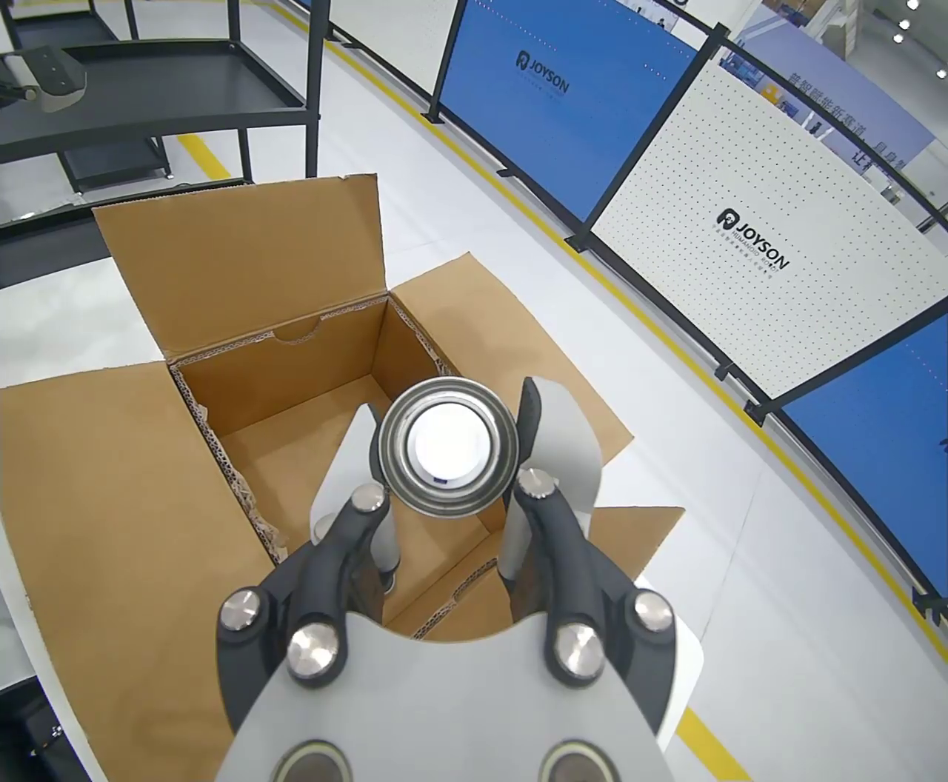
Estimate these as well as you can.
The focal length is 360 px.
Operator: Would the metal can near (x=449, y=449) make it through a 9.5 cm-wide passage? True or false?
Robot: True.
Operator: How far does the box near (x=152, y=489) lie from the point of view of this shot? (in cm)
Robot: 23 cm.
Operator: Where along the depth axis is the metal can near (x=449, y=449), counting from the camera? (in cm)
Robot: 11 cm.
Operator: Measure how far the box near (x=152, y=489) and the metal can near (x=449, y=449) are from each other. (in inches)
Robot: 10 in.
